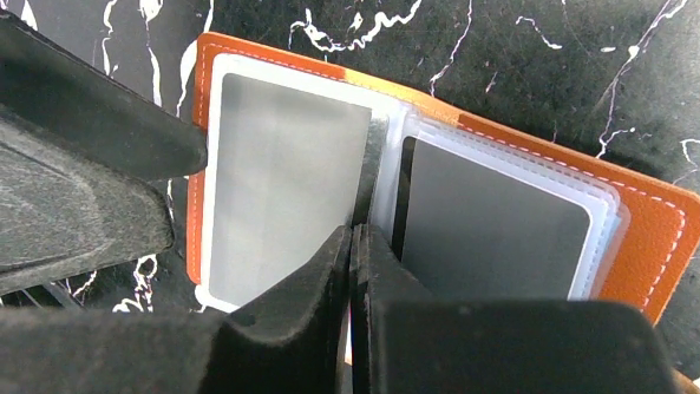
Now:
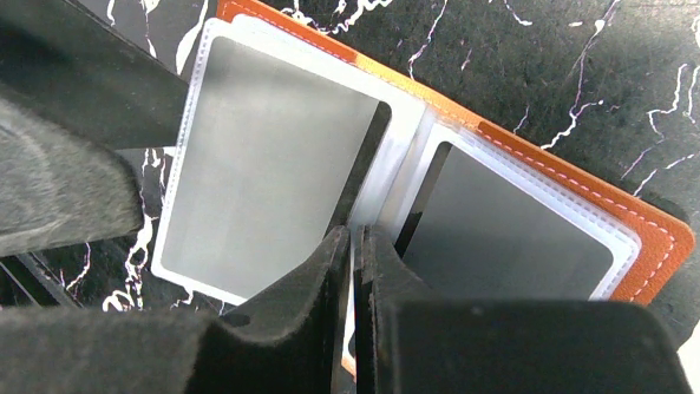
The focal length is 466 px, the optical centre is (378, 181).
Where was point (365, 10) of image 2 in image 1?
[383, 26]
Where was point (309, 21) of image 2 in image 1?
[323, 36]
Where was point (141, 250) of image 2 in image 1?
[149, 261]
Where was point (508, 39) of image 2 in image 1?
[536, 62]
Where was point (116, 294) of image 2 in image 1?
[125, 302]
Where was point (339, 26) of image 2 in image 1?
[355, 42]
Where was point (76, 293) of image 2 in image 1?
[83, 299]
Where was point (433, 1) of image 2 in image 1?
[456, 20]
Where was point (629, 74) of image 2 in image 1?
[663, 103]
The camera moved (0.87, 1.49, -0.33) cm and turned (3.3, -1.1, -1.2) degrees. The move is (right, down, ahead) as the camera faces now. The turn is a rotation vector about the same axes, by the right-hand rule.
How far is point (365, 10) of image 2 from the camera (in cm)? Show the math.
Same point in image 1: (383, 26)
Lens distortion: small
Without the rotation = (383, 26) rotated by (-3.3, 1.1, 1.2) degrees = (395, 55)
Parallax in y = 55 - 10 = 45 px
Pixels from centre = 55 - 181 = -126 px
Depth = (focal length * move down - pixels from centre * move ahead) / parallax = (466 * 1.49 - (-126) * (-0.33)) / 45 = (694.34 - 41.58) / 45 = 652.76 / 45 = 14.5 cm
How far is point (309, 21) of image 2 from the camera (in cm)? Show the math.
Same point in image 1: (323, 36)
Lens distortion: small
Without the rotation = (323, 36) rotated by (-3.3, 1.1, 1.2) degrees = (336, 64)
Parallax in y = 64 - 21 = 43 px
Pixels from centre = 64 - 181 = -117 px
Depth = (focal length * move down - pixels from centre * move ahead) / parallax = (466 * 1.49 - (-117) * (-0.33)) / 43 = (694.34 - 38.61) / 43 = 655.73 / 43 = 15.2 cm
